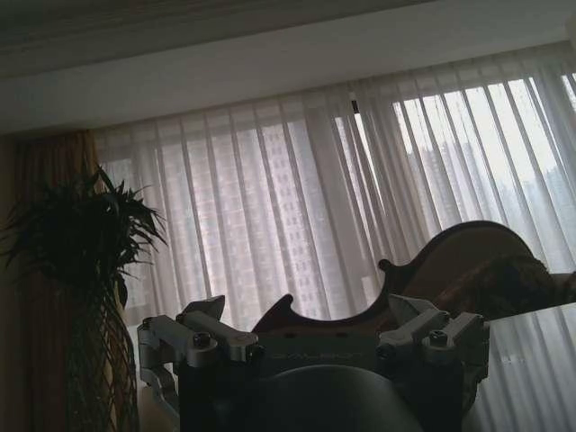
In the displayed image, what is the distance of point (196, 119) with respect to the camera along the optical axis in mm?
2657

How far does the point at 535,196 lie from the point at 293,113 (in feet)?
6.212

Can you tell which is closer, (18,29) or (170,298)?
(18,29)

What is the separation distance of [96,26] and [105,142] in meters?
1.006

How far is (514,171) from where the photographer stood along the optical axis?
2619mm

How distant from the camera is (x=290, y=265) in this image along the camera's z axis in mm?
2477

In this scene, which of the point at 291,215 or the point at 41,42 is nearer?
the point at 41,42

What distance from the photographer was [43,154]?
244.7 centimetres

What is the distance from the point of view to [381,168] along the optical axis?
8.626ft

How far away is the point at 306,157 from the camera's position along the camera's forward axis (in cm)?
261.6

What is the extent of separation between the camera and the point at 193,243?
98.75 inches

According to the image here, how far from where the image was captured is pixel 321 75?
7.921 feet

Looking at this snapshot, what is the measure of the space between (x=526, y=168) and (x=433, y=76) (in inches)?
39.34

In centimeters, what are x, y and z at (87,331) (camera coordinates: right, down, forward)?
(-96.0, 52.6, 166.1)

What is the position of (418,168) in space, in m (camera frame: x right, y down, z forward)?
(0.954, -0.388, 2.637)

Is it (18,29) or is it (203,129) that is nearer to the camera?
(18,29)

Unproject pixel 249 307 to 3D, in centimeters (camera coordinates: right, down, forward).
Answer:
(-27.8, 59.5, 242.6)

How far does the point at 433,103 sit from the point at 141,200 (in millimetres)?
2231

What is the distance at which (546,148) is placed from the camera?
2.658 meters

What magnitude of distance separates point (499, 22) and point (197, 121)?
2115 millimetres

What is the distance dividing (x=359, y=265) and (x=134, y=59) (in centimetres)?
185.7
